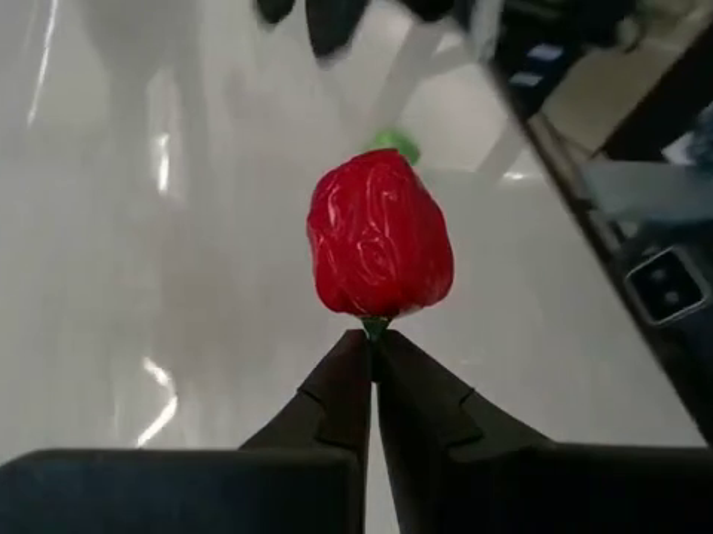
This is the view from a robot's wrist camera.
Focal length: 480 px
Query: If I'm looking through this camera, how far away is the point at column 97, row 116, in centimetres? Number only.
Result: 28.1
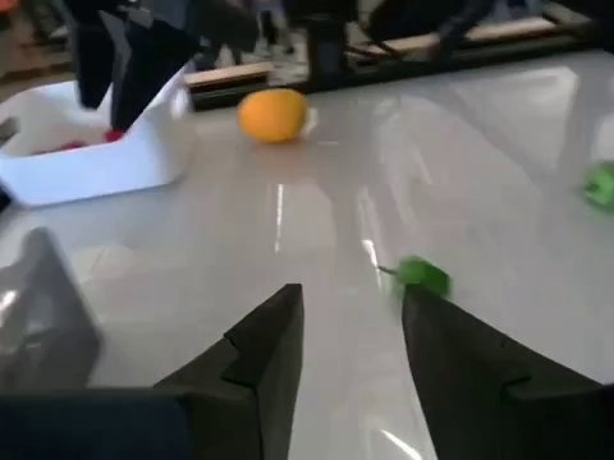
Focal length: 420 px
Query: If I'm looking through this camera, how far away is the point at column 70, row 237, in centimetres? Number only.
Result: 38.1
